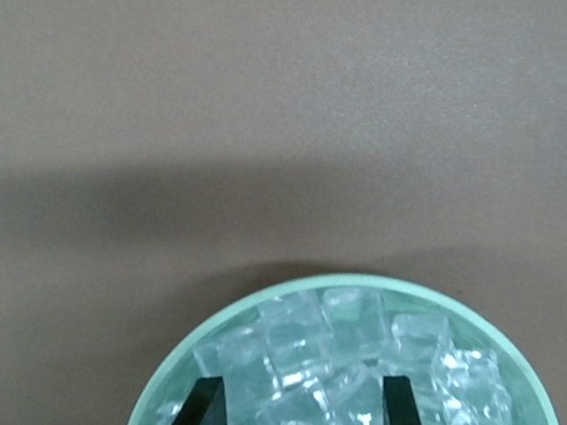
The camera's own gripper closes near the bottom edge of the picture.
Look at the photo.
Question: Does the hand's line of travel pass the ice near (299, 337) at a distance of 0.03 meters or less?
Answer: Yes

